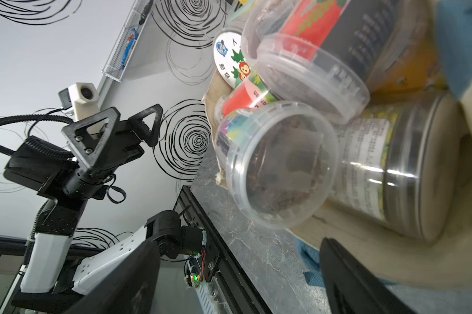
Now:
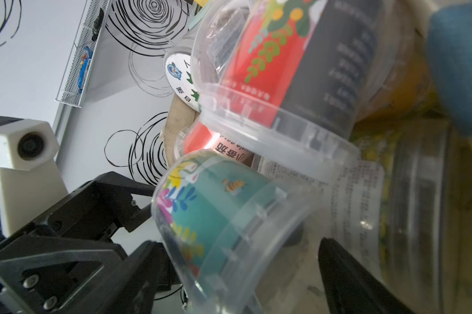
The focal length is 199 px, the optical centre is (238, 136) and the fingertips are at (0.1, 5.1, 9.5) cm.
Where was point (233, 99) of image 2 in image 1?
[286, 44]
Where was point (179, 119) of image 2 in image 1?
[217, 90]
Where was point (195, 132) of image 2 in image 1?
[234, 97]
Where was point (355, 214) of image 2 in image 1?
[363, 156]
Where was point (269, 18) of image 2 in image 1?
out of view
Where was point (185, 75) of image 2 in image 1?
[231, 52]
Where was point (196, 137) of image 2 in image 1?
[236, 100]
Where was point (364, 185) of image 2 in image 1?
[373, 134]
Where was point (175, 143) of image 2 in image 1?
[216, 107]
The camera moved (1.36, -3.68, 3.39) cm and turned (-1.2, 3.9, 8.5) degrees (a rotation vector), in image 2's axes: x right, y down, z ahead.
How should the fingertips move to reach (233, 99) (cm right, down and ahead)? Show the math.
Match in image 1: (286, 44)
Lens distortion: small, but non-square pixels can throw off triangulation
Estimated depth: about 7.5 cm
Right of the camera = (x - centre x) * depth / focal length = (233 - 238) * 7.5 / 199 = -0.2 cm
Down from the camera = (y - centre y) * depth / focal length = (99 - 136) * 7.5 / 199 = -1.4 cm
Offset = (right, down, depth) - fingertips = (-0.2, -1.4, 7.5) - (0.1, 5.1, 9.5) = (-0.3, -6.5, -2.0) cm
If I closed now, would that point be between the fingertips? no
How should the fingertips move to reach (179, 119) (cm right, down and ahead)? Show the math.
Match in image 1: (217, 90)
Lens distortion: small, but non-square pixels can throw off triangulation
Estimated depth: about 21.9 cm
Right of the camera: about -6.6 cm
Down from the camera: about -1.7 cm
Offset = (right, down, depth) - fingertips = (-6.6, -1.7, 21.9) - (0.1, 5.1, 9.5) = (-6.7, -6.8, 12.4) cm
If I closed now, would that point be between the fingertips? no
